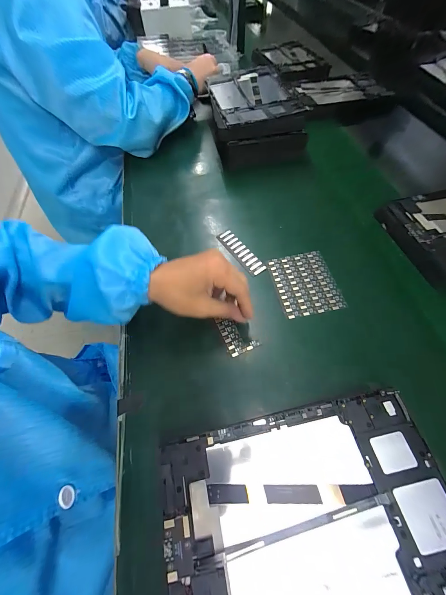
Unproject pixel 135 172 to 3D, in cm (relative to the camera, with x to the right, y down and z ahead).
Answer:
(-18.2, -26.1, 52.2)

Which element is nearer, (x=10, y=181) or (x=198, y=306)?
(x=198, y=306)

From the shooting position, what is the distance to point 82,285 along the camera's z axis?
25.9cm

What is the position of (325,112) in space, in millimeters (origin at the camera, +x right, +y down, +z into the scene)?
(241, -436, 589)

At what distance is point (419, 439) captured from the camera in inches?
8.98

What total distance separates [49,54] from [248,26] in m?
1.114

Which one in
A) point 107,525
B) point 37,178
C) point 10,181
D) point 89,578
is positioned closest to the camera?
point 89,578

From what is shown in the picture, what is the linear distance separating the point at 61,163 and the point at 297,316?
597mm

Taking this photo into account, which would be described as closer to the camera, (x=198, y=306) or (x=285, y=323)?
(x=198, y=306)

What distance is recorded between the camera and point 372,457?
22.5 cm

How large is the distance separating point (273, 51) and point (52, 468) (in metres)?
1.107

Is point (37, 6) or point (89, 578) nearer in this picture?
point (89, 578)

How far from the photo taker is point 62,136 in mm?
517

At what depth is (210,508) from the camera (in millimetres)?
214

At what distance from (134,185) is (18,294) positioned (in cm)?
31.8

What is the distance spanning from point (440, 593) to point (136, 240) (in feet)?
1.247

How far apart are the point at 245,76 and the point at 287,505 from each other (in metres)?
0.718

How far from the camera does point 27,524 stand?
0.674ft

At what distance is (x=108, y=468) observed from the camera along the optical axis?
30.6cm

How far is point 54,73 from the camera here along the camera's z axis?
1.326ft

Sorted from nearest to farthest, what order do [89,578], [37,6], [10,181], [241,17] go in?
[89,578] < [37,6] < [10,181] < [241,17]

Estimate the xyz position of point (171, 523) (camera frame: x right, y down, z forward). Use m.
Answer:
(-0.043, 0.188, 0.208)

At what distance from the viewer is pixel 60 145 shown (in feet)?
1.727
